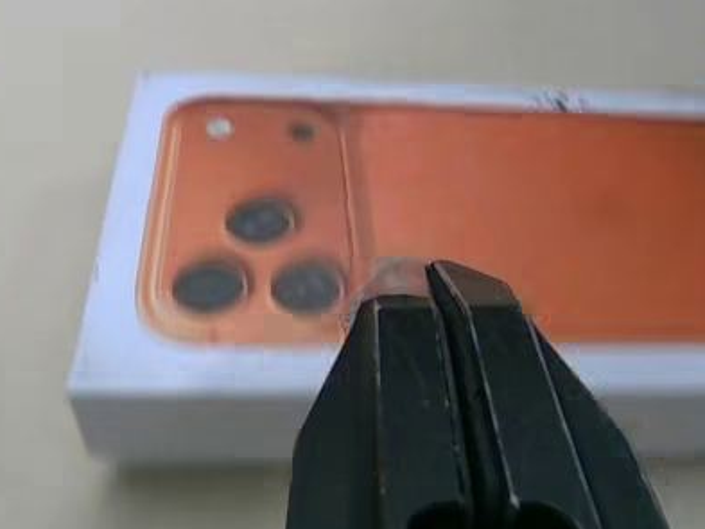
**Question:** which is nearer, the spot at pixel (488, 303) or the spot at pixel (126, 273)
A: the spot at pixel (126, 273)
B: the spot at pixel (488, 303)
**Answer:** B

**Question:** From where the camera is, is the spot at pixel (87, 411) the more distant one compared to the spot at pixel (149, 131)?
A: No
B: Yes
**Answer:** A

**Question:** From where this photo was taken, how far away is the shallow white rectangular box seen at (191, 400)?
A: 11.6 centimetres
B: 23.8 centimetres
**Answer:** A

